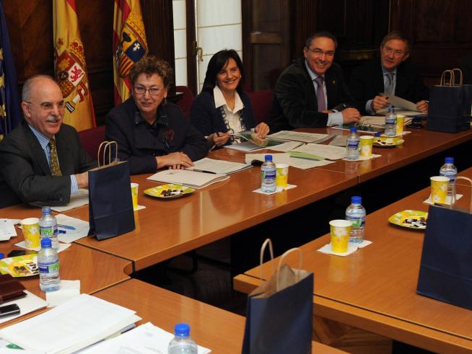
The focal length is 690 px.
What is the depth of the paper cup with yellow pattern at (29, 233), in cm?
243.2
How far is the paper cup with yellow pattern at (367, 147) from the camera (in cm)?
355.3
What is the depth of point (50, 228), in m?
2.422
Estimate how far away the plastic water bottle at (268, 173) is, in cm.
301.1
